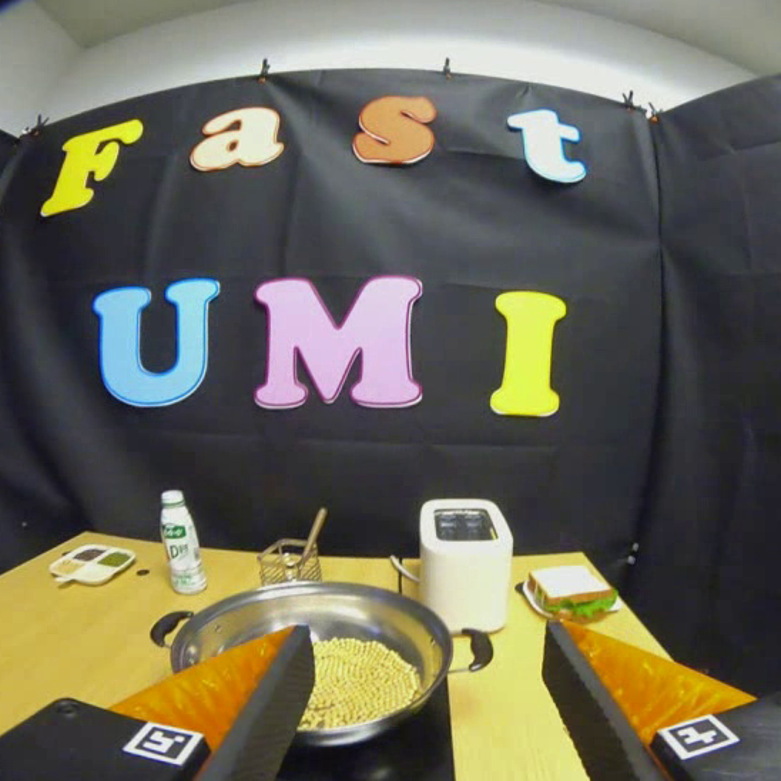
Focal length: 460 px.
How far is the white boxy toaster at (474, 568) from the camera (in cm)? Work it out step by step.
True size ≈ 12.5 cm
Opposite edges: (419, 568), (512, 568)
Apparent size = 512 - 419 = 93 px
Distance from the camera = focal length * true size / apparent size = 460 * 12.5 / 93 = 61.8 cm
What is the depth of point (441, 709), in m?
0.407
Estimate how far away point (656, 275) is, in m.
1.018
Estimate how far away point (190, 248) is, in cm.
89.8
